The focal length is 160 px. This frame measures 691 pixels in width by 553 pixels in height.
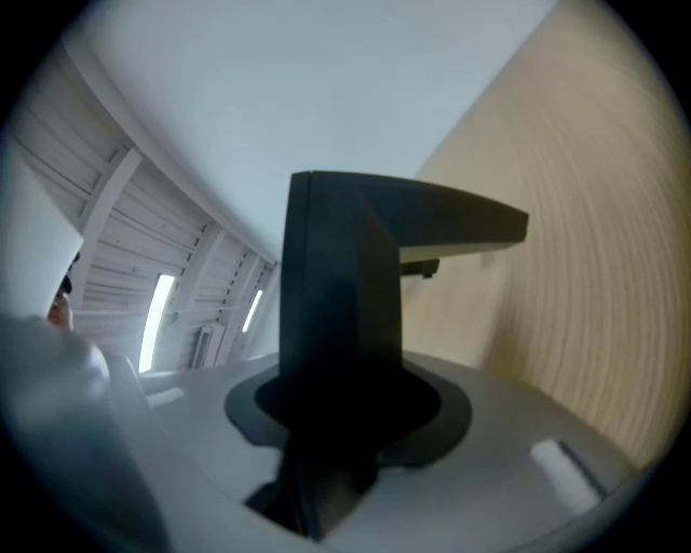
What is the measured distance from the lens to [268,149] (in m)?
0.564

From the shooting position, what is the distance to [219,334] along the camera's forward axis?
280.7cm

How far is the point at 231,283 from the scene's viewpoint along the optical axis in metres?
3.202

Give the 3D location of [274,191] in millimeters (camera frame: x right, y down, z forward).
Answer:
(-437, -485, 881)

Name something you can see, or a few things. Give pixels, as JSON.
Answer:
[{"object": "dark slab", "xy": [346, 282]}]

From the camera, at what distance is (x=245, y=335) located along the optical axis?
3.940m

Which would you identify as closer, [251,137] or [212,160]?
[251,137]

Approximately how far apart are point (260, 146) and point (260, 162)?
0.387ft

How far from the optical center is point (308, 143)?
492 mm

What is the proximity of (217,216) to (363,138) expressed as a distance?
2.031 metres

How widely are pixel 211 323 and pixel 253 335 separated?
1.462 m

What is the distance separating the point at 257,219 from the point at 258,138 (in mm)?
1064

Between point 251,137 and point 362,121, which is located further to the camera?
point 251,137

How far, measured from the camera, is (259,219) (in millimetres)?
1433

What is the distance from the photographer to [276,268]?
440.0 centimetres

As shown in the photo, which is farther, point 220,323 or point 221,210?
point 220,323

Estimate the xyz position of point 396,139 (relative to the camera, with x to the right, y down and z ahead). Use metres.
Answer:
(0.142, -0.377, 0.380)

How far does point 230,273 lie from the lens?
3.027 meters
